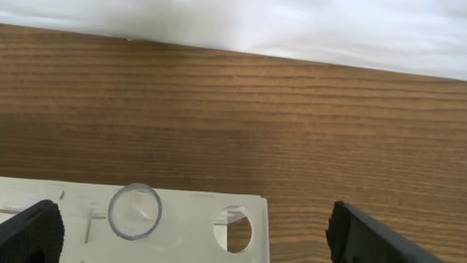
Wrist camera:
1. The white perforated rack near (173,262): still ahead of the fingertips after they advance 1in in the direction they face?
No.
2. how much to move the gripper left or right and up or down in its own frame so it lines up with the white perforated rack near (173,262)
Left 0.4in, down 1.5in.
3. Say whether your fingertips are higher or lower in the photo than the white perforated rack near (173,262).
Higher.
